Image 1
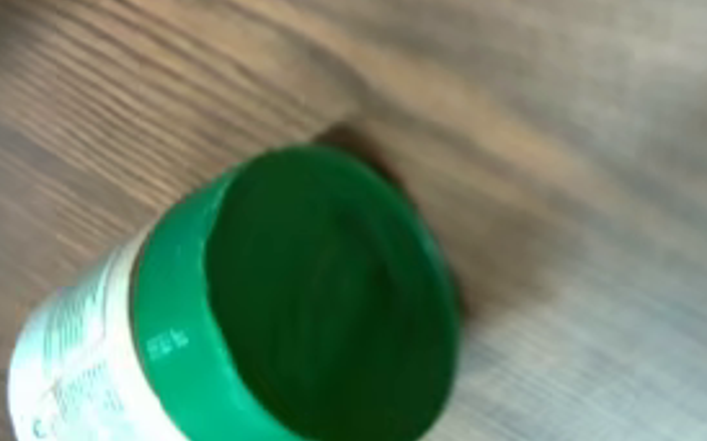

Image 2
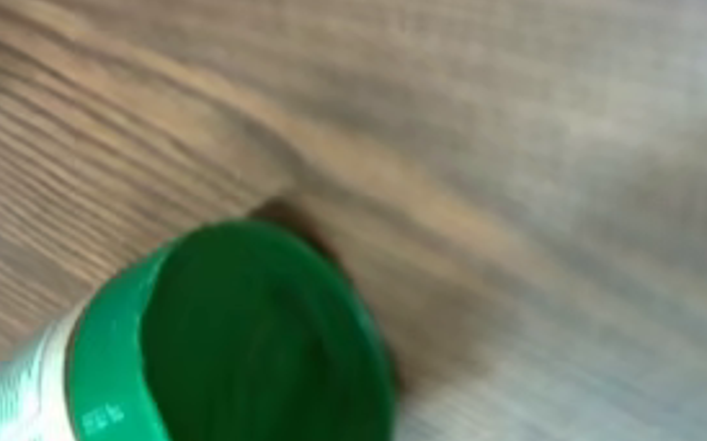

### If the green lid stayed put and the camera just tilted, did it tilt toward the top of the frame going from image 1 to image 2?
Yes

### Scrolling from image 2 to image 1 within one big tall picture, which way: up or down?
Down

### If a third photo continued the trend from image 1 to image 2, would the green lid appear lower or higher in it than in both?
Lower

